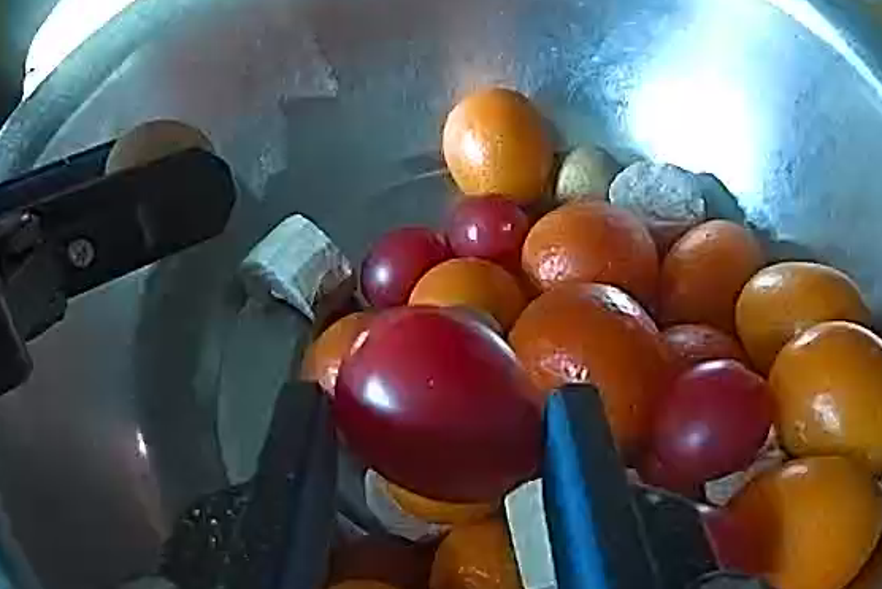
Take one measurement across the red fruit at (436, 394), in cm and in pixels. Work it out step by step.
True span: about 2.4 cm
Opposite edges: (431, 498), (442, 308)
Span in pixels = sqrt((442 - 431)^2 + (498 - 308)^2) = 190 px
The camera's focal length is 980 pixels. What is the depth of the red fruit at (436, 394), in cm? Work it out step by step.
Distance from the camera = focal length * true span / span in pixels = 980 * 2.4 / 190 = 12.4 cm
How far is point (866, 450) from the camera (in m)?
0.20
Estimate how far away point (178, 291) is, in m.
0.30
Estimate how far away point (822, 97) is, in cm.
26.7
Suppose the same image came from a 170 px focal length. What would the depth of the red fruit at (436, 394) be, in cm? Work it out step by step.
Distance from the camera = focal length * true span / span in pixels = 170 * 2.4 / 190 = 2.1 cm
